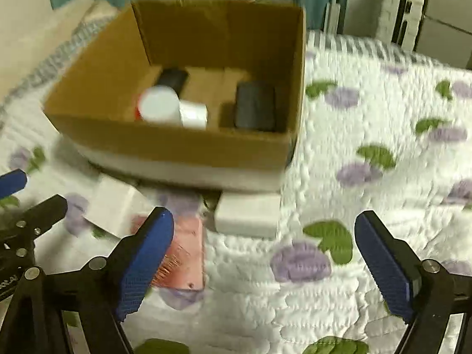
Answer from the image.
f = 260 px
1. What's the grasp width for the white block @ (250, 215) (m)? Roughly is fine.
Something like 0.04 meters.
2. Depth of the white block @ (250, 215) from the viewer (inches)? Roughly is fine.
Depth: 8 inches.
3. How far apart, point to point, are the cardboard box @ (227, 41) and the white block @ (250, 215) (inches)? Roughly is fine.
The distance is about 8 inches.
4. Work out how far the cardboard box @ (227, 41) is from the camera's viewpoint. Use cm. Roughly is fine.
Approximately 31 centimeters.
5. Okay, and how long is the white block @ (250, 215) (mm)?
About 53 millimeters.
